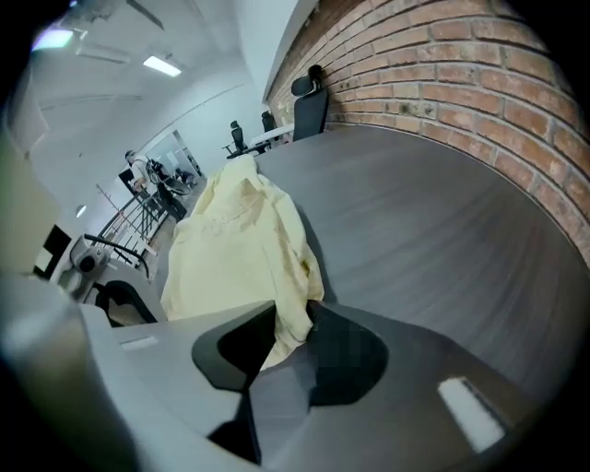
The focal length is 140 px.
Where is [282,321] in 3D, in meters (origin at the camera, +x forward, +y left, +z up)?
(0.095, 0.008, -0.067)

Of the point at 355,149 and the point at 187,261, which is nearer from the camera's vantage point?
the point at 187,261

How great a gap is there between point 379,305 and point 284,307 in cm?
7.5

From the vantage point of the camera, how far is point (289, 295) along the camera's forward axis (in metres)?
0.105

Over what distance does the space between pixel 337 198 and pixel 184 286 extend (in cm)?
24.1

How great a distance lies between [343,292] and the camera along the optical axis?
4.35 inches

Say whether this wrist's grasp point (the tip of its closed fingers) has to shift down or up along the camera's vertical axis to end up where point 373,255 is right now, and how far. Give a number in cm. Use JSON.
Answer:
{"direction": "up", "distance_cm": 3.0}

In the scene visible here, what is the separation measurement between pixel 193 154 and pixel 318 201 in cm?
487.4

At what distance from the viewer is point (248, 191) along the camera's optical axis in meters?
0.189

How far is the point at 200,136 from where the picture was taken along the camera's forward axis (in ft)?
9.958

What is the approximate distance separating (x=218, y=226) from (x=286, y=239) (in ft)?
0.342

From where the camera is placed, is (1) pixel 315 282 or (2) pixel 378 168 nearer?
(1) pixel 315 282

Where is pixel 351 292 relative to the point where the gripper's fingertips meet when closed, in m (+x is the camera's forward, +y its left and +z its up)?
(0.002, -0.056, 0.002)

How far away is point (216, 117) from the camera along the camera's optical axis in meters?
2.801

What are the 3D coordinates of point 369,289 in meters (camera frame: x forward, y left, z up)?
(0.105, -0.064, -0.048)

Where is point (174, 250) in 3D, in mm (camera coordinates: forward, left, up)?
(173, 179, -27)

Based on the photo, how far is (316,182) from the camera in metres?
0.250

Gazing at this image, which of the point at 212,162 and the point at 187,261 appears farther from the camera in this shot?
the point at 212,162

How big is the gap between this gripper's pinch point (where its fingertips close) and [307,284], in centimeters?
2.2

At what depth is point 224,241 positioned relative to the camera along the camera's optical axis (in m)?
0.160

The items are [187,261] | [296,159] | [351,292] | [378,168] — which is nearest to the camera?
[351,292]

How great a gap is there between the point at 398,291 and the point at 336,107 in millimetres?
985

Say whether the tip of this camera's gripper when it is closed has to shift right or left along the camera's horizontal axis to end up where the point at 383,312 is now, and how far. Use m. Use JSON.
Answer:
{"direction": "right", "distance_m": 0.077}

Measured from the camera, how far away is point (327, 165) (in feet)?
0.957

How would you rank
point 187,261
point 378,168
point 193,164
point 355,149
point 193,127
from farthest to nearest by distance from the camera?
point 193,164 > point 193,127 > point 355,149 > point 378,168 > point 187,261

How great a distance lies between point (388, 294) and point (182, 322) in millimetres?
220

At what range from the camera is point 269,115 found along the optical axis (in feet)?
9.602
